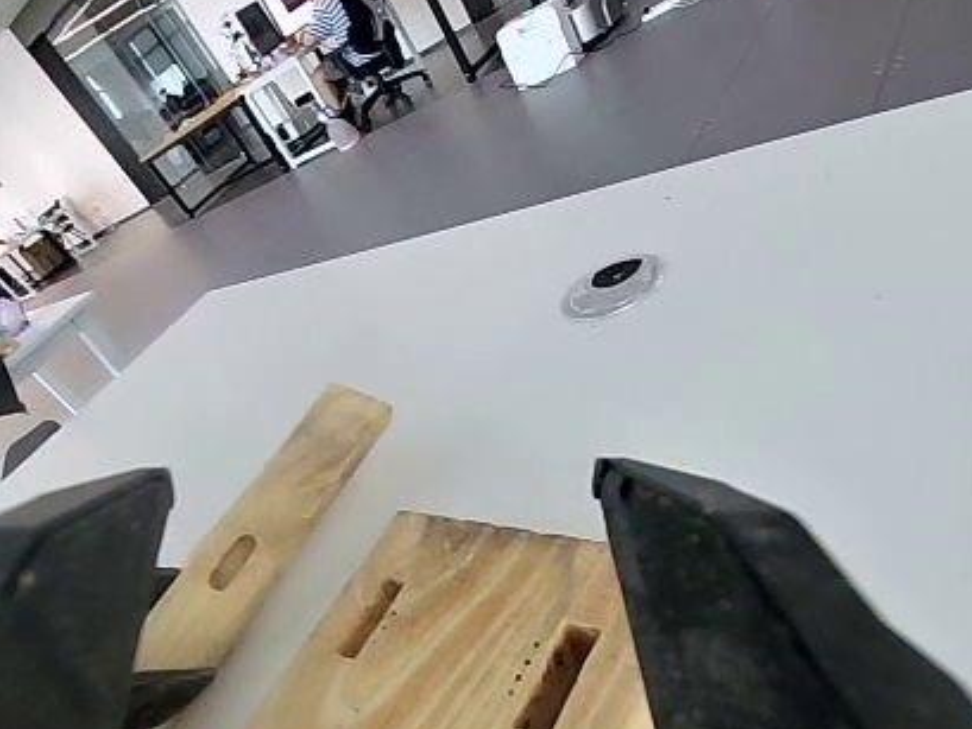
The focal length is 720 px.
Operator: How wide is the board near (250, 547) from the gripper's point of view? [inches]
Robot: 1.6 inches
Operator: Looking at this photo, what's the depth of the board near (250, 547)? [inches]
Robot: 14.4 inches
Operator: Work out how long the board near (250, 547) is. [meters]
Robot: 0.178 meters
